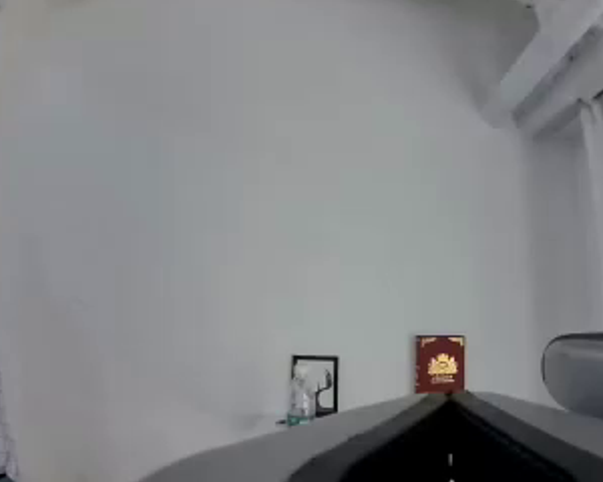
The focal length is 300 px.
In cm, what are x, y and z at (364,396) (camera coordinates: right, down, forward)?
(17.8, 52.1, 95.0)

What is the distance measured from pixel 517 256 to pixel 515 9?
1585 millimetres

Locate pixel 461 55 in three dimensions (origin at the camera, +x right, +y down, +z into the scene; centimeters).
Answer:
(69.1, -92.8, 118.7)

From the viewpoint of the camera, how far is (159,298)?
1.102 metres

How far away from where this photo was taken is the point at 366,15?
50.64 inches

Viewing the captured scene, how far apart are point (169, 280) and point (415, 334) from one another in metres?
0.858

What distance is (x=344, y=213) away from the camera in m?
1.081

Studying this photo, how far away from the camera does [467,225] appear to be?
101.4cm

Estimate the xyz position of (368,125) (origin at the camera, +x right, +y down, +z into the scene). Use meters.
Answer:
(0.240, -0.458, 1.146)

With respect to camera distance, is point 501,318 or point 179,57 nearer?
point 501,318

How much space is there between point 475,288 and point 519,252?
9.98 inches

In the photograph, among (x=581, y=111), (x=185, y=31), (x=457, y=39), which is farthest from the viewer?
(x=185, y=31)

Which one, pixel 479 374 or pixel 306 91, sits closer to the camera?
pixel 479 374

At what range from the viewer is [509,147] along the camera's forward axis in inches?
41.67

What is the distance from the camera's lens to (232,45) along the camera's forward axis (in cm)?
131.1

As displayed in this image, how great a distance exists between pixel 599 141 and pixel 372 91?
3.049ft

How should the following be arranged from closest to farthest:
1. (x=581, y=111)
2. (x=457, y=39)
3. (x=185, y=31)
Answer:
1. (x=581, y=111)
2. (x=457, y=39)
3. (x=185, y=31)

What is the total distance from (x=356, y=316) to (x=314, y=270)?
8.27 inches

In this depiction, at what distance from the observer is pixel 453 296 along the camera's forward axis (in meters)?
0.971

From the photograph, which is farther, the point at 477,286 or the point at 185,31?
the point at 185,31

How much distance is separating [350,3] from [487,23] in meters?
0.756

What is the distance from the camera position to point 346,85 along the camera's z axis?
119.7 cm

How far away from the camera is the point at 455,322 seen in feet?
3.124
